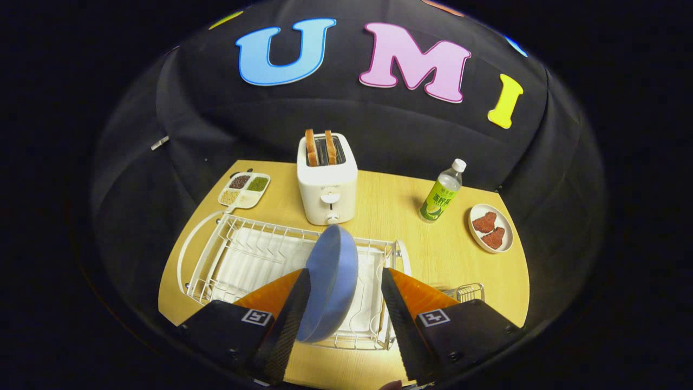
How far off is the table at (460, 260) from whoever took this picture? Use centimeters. 35.7 cm
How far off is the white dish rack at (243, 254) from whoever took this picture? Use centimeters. 33.2 cm
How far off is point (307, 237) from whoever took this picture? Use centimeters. 37.7 cm
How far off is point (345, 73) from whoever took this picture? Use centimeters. 37.2 cm
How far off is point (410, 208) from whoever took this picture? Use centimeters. 47.4 cm
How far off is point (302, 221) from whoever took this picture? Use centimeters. 41.9 cm
